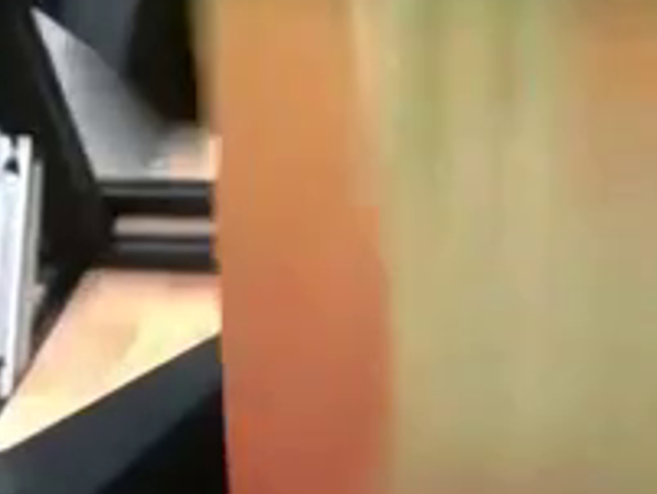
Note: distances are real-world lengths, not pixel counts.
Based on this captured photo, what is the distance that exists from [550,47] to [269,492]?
3.6 centimetres

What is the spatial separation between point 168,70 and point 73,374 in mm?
629

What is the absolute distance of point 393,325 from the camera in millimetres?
63

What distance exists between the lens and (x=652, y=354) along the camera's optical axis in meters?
0.058

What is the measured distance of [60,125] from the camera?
0.673 metres

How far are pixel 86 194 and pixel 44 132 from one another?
2.21 inches

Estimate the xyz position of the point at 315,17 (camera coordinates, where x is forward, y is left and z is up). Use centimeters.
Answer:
(6.1, 0.1, 1.3)

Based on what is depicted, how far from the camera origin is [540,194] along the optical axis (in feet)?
0.190

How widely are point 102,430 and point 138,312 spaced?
2.090 feet

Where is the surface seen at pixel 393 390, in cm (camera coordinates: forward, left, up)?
(6.5, -0.4, -0.9)

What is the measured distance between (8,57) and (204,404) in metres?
0.581

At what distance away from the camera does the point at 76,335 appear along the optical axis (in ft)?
2.318

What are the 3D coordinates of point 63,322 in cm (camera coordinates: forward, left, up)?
(71.6, 16.1, -4.6)

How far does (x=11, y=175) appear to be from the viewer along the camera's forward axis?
0.685 m

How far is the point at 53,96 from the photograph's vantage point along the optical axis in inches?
25.94

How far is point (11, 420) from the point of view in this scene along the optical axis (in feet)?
2.164

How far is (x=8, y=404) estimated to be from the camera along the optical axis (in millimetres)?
669

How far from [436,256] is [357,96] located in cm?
1.0
